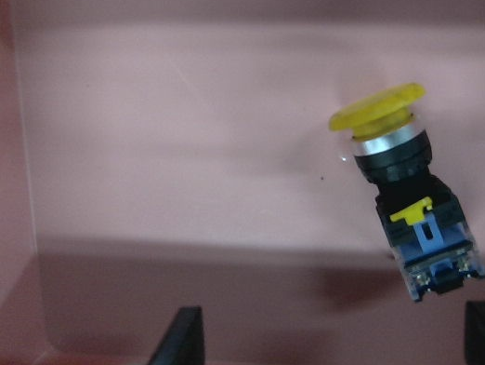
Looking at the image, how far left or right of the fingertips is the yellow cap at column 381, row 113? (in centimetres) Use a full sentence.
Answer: The side offset from the fingertips to the yellow cap at column 381, row 113 works out to 1.7 cm right.
